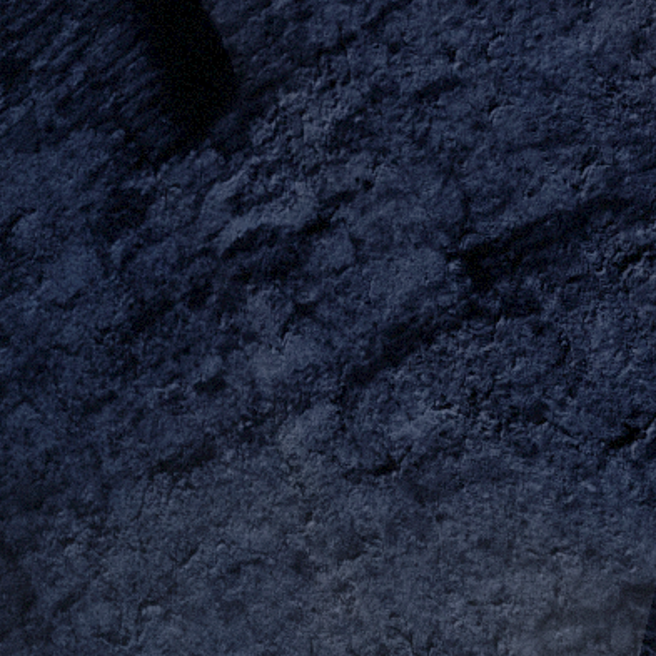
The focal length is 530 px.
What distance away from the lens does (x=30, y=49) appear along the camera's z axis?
2024 mm

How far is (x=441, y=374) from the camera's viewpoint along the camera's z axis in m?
1.44

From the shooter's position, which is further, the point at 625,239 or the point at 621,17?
the point at 621,17

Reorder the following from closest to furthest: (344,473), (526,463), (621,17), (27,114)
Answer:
(526,463) < (344,473) < (621,17) < (27,114)

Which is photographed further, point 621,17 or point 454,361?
point 621,17

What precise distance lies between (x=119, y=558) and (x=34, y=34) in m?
1.86

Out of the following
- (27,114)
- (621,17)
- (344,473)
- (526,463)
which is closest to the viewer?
(526,463)

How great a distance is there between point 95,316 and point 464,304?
3.78 feet

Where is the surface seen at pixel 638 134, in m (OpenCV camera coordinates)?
(0.76, -0.46, 1.47)

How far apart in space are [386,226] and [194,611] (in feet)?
4.08

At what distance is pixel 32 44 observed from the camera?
2.03 metres

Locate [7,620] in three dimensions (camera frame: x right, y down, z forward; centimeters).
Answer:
(-106, 96, 158)

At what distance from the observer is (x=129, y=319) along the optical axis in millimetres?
1701

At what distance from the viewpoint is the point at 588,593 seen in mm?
1244

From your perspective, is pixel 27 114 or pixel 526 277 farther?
pixel 27 114

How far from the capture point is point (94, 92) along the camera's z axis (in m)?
1.91

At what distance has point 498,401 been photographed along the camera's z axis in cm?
139

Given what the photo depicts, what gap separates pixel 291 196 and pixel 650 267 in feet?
3.16

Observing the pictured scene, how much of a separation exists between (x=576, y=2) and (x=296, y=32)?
0.77 metres

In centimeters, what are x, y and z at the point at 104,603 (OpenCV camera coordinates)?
(-70, 86, 151)

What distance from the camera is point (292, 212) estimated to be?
5.39ft

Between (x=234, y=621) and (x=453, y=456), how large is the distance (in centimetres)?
78

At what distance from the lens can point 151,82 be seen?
1864 mm
